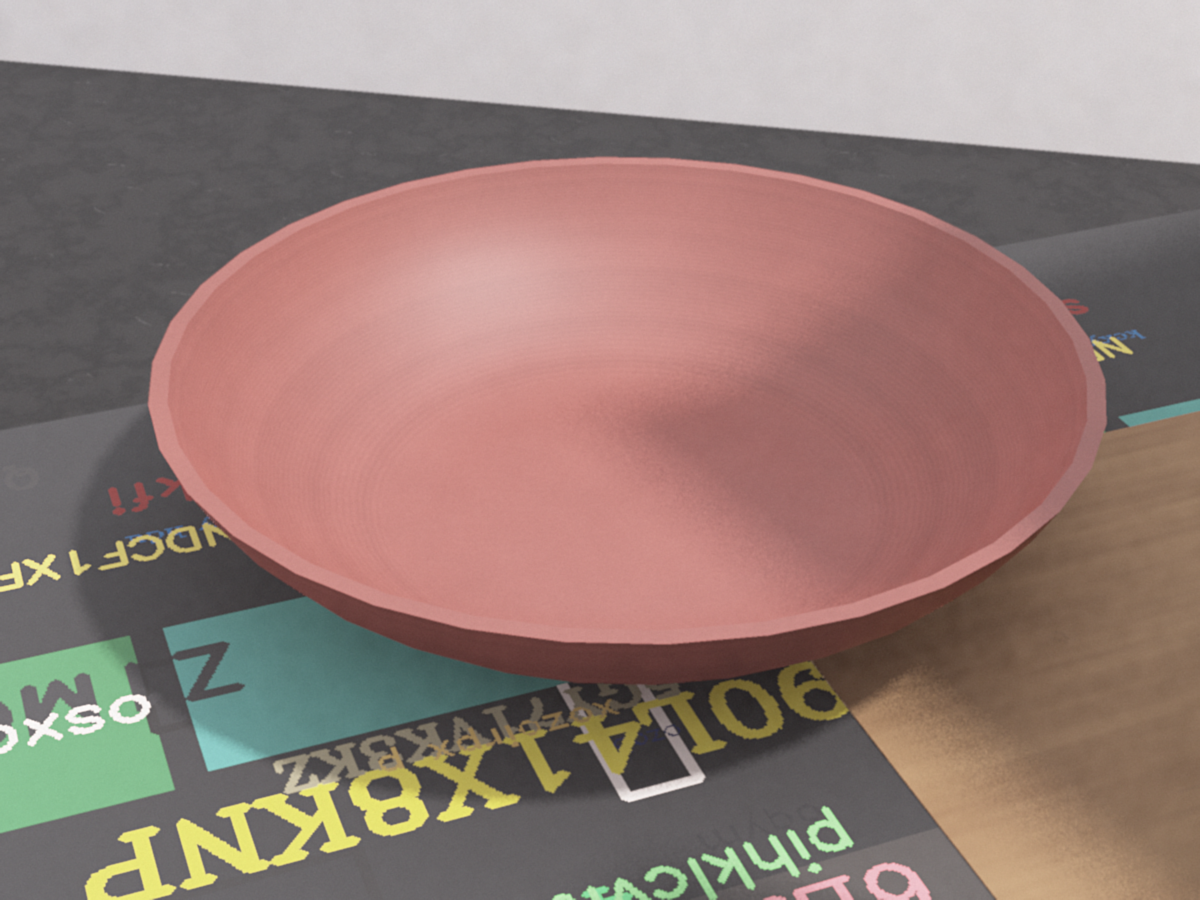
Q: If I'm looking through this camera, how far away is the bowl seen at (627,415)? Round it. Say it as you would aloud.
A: Thirty-six centimetres
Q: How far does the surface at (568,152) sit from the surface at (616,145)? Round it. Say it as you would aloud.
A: Seven centimetres
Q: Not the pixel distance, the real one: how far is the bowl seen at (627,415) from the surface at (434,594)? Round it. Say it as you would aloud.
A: Seven centimetres
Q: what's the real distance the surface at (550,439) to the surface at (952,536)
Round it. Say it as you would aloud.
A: Eight centimetres
